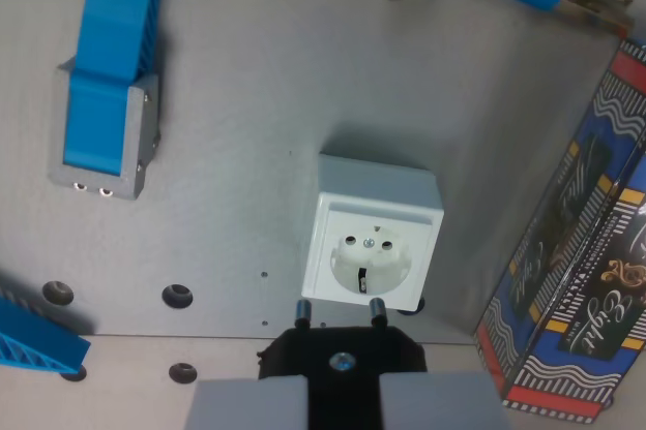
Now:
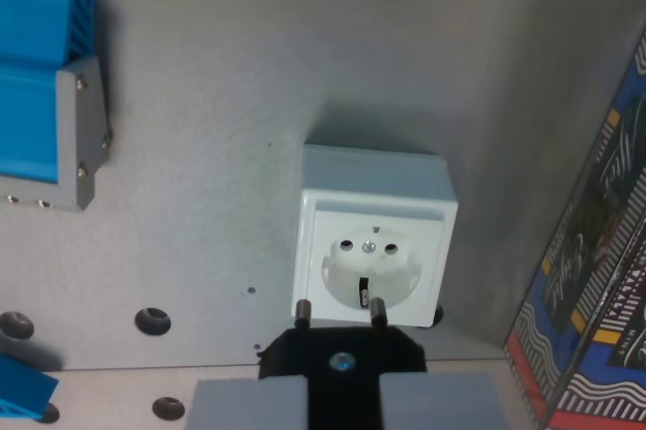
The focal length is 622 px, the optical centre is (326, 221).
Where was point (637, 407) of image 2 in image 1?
[579, 387]
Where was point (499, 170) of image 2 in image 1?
[478, 185]
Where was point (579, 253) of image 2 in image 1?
[539, 258]
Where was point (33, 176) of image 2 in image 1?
[99, 169]
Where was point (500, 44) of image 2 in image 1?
[485, 84]
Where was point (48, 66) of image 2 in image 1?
[120, 81]
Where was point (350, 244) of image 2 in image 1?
[353, 239]
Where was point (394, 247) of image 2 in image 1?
[390, 244]
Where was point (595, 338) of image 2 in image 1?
[547, 327]
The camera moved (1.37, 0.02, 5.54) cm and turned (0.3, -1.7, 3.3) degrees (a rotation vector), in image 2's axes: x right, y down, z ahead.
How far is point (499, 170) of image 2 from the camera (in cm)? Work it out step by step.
In image 1: (478, 185)
Lens distortion: small
Corrected for the turn = (478, 185) rotated by (-0.3, 1.7, -3.3) degrees = (495, 179)
Parallax in y = 179 − 170 = 9 px, too small to triangulate
Depth by eye ≈ 28.2 cm
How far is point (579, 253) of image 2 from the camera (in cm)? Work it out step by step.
In image 1: (539, 258)
Lens distortion: small
Corrected for the turn = (539, 258) rotated by (-0.3, 1.7, -3.3) degrees = (562, 249)
Parallax in x = 562 − 579 = -17 px
Pixels from centre = 562 − 326 = 236 px
Depth = (focal length × move right − pixels from centre × move ahead) / parallax = (622 × 1.37 − 236 × 5.54) / (-17) = (852.14 − 1307.44) / (-17) = -455.3 / (-17) = 26.8 cm
